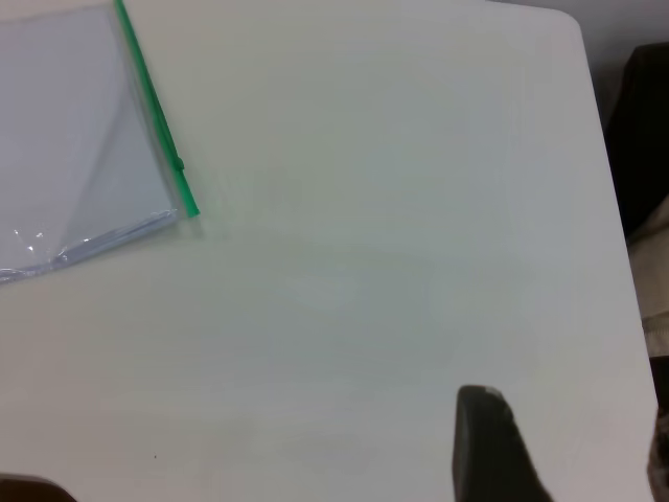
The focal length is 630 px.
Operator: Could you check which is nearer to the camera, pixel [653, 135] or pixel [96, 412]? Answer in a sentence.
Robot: Between pixel [653, 135] and pixel [96, 412], the lens is nearest to pixel [96, 412].
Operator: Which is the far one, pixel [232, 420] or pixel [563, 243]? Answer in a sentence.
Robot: Between pixel [563, 243] and pixel [232, 420], the one that lies farther from the camera is pixel [563, 243].
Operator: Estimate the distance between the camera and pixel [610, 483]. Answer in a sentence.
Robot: As far as I can tell, pixel [610, 483] is 18.3 inches from the camera.
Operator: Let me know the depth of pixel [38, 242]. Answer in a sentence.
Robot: Relative to the camera, pixel [38, 242] sits at a depth of 20.5 inches.
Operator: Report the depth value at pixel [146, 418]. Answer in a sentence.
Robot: Pixel [146, 418] has a depth from the camera of 18.4 inches.
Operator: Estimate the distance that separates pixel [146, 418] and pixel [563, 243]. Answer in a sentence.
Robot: The Euclidean distance from pixel [146, 418] to pixel [563, 243] measures 14.8 inches.
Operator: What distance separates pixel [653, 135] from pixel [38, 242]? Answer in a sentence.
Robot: The Euclidean distance from pixel [653, 135] to pixel [38, 242] measures 29.4 inches.
